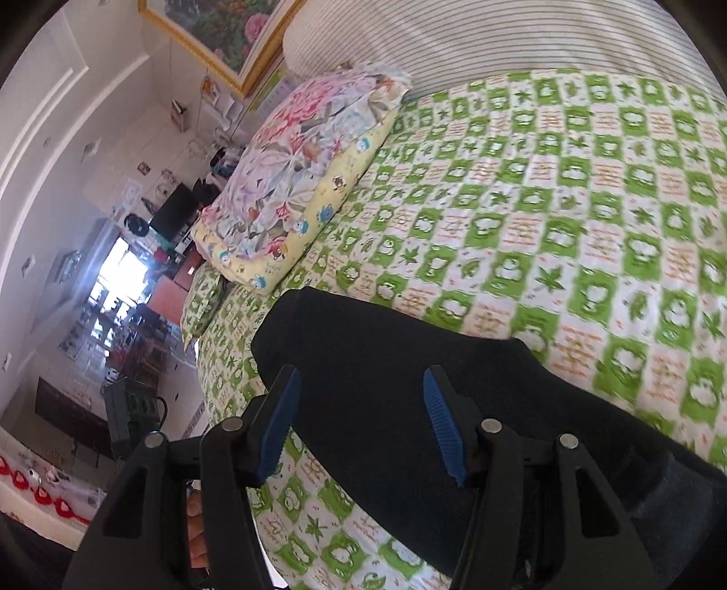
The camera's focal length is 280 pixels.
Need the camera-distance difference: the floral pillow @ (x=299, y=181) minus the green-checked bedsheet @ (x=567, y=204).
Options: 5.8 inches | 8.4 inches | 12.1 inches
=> 8.4 inches
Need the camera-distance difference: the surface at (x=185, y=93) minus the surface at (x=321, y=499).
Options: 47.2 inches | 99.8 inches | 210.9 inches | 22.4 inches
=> 47.2 inches
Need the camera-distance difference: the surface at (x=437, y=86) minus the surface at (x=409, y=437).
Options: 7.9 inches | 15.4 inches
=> 7.9 inches
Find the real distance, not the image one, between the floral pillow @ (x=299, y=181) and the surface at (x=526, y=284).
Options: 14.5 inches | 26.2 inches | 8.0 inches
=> 14.5 inches
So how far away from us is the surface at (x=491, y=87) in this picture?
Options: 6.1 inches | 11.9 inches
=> 11.9 inches
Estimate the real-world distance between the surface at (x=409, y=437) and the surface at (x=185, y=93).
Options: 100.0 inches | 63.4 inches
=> 100.0 inches
